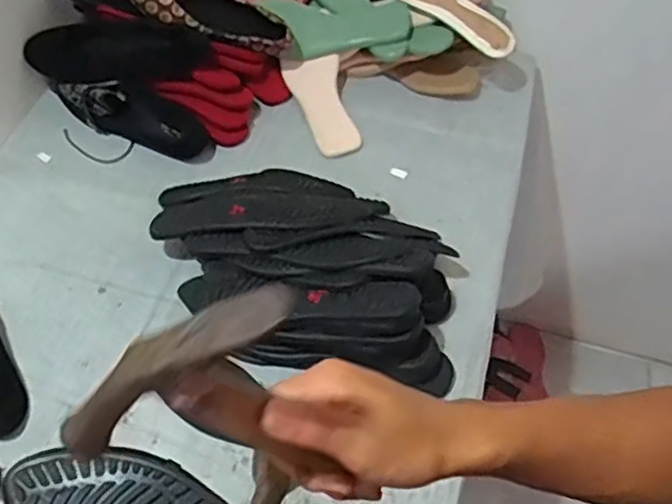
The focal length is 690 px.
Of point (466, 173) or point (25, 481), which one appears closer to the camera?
point (25, 481)

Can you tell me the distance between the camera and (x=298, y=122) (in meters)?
0.963

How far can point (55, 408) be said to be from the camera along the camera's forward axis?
27.66 inches

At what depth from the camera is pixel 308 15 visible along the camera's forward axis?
102.0cm

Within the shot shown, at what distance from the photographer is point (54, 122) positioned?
965 millimetres

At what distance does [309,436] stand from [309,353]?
15.84 inches

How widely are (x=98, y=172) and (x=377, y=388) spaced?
66.8cm

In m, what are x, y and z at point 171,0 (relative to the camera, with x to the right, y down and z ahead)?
(-0.223, -0.342, 0.920)

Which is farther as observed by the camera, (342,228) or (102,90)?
(102,90)

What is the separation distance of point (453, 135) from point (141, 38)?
45.5 centimetres

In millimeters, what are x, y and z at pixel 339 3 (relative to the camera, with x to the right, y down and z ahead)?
(4, -368, 1020)

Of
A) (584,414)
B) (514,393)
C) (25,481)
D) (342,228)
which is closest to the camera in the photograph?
(584,414)

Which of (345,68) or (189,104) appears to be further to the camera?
(345,68)

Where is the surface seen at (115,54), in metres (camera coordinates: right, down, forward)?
(-0.310, -0.277, 0.945)

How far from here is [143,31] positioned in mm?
939

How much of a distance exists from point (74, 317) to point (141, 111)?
315mm

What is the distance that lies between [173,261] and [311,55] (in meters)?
0.412

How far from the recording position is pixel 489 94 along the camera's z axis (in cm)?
101.4

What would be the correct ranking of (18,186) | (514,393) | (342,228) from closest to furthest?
(342,228), (18,186), (514,393)

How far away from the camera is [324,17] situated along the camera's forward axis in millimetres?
1021

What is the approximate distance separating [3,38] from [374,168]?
539mm

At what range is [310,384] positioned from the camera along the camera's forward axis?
14.34 inches

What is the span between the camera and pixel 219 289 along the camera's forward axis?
2.431ft
